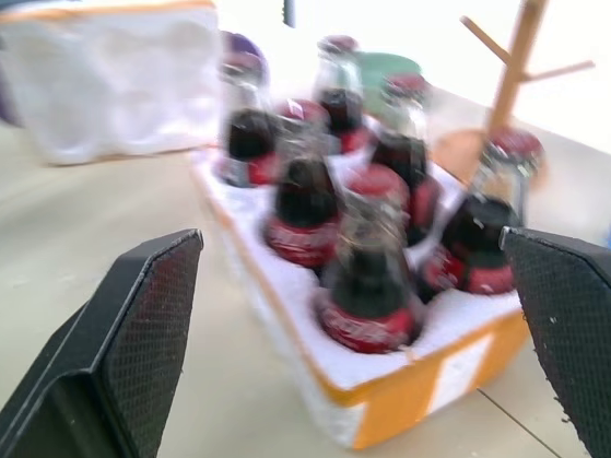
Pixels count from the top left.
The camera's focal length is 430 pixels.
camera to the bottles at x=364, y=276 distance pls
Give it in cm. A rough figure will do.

It's roughly 22 cm from the lens.

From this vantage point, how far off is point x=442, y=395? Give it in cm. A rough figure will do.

Estimated at 27 cm.

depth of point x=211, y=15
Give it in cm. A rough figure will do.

46 cm from the camera.

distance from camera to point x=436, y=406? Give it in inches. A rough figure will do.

The depth is 11 in.

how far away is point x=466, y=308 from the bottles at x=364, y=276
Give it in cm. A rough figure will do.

They're about 8 cm apart.

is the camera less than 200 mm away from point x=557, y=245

Yes.

